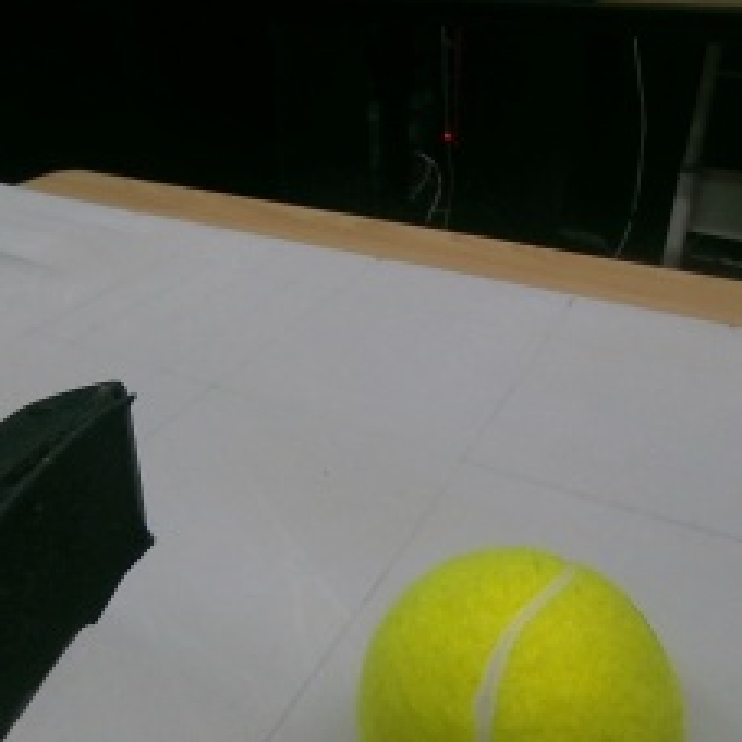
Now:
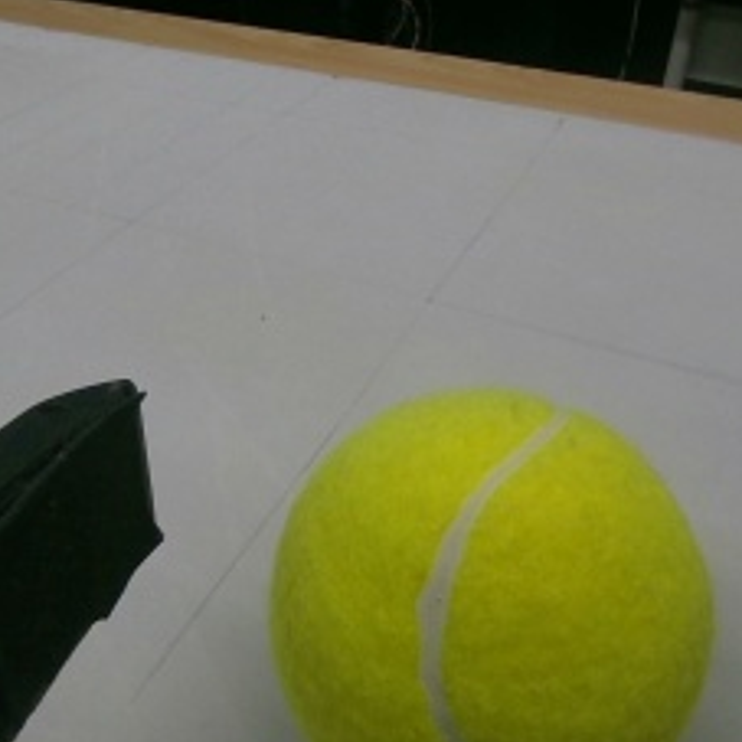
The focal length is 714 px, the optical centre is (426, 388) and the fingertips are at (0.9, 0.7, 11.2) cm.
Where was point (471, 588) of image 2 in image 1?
[509, 690]
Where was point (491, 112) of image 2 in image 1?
[511, 294]
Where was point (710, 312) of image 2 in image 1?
[699, 474]
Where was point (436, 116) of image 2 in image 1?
[465, 297]
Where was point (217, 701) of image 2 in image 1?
out of view
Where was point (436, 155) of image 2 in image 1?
[465, 332]
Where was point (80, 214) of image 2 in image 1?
[171, 378]
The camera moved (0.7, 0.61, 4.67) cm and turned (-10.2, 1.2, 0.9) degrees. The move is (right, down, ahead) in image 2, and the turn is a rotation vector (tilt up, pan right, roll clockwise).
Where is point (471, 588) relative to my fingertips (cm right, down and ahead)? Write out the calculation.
Match in image 1: (509, 690)
Lens distortion: small
Corrected for the turn = (509, 690) rotated by (10.2, -1.2, -0.9) degrees = (493, 548)
Parallax in y = 548 - 588 = -40 px
Pixels from centre = 548 - 388 = 160 px
Depth = (focal length * move down - pixels from centre * move ahead) / parallax = (714 * 0.61 - 160 * 4.67) / (-40) = (435.54 - 747.2) / (-40) = -311.66 / (-40) = 7.8 cm
Right of the camera = (x - centre x) * depth / focal length = (471 - 426) * 7.8 / 714 = 0.5 cm
Down from the camera = (y - centre y) * depth / focal length = (588 - 388) * 7.8 / 714 = 2.2 cm
Offset = (right, down, depth) - fingertips = (0.5, 2.2, 7.8) - (0.9, 0.7, 11.2) = (-0.4, 1.5, -3.4) cm
Between the fingers? maybe
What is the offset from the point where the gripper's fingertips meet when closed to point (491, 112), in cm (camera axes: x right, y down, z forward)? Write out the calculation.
Match in image 1: (511, 294)
Lens distortion: small
Corrected for the turn = (511, 294) rotated by (10.2, -1.2, -0.9) degrees = (496, 159)
Parallax in y = 159 - 112 = 47 px
Pixels from centre = 159 - 388 = -229 px
Depth = (focal length * move down - pixels from centre * move ahead) / parallax = (714 * 0.61 - (-229) * 4.67) / 47 = (435.54 - (-1069.43)) / 47 = 1504.97 / 47 = 32.0 cm
Right of the camera = (x - centre x) * depth / focal length = (491 - 426) * 32.0 / 714 = 2.9 cm
Down from the camera = (y - centre y) * depth / focal length = (112 - 388) * 32.0 / 714 = -12.4 cm
Offset = (right, down, depth) - fingertips = (2.9, -12.4, 32.0) - (0.9, 0.7, 11.2) = (2.0, -13.1, 20.8) cm
Between the fingers? no
